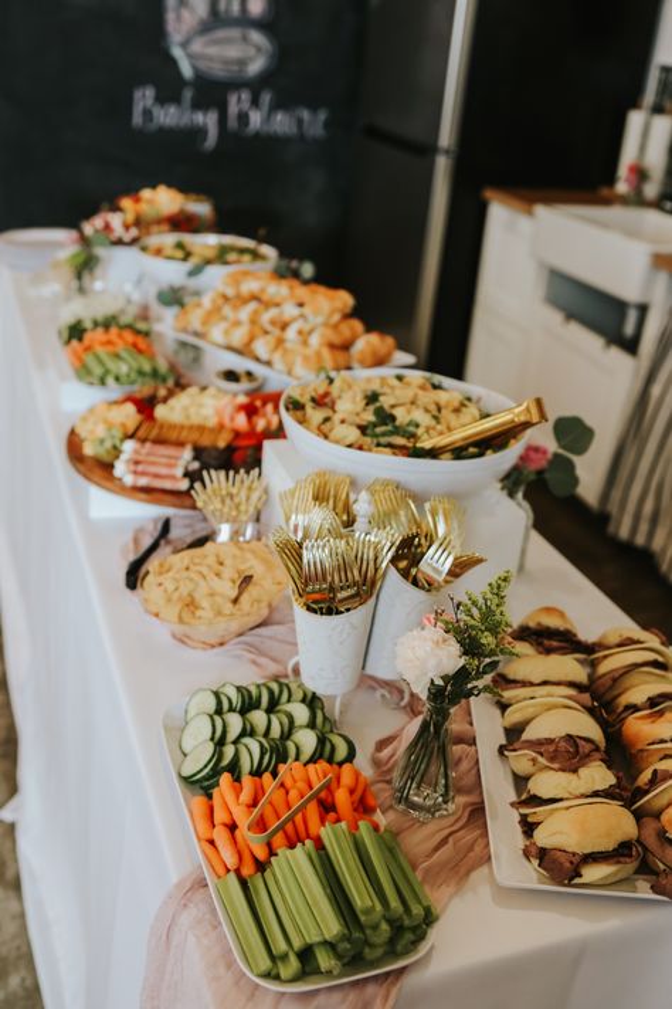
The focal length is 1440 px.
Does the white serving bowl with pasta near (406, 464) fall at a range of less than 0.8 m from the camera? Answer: no
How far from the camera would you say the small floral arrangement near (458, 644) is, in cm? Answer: 128.3 cm
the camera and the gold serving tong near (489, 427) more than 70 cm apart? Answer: yes
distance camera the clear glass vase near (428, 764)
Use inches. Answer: 53.7 in
